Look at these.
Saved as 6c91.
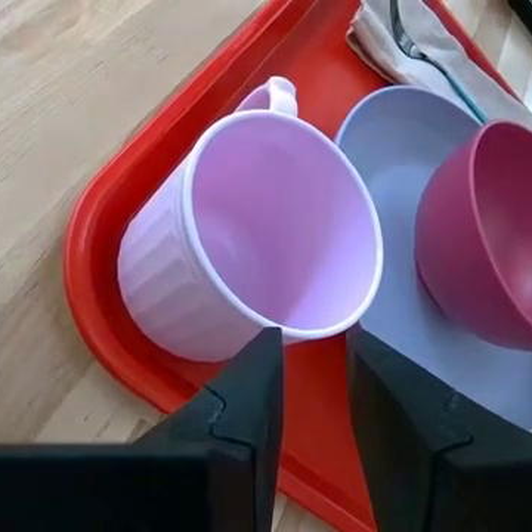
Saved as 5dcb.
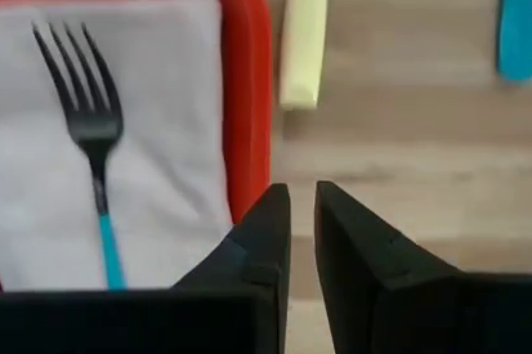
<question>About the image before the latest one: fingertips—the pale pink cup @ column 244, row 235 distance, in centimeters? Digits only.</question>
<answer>14.5</answer>
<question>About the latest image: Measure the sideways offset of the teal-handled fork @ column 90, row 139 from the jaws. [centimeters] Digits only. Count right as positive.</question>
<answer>-8.9</answer>
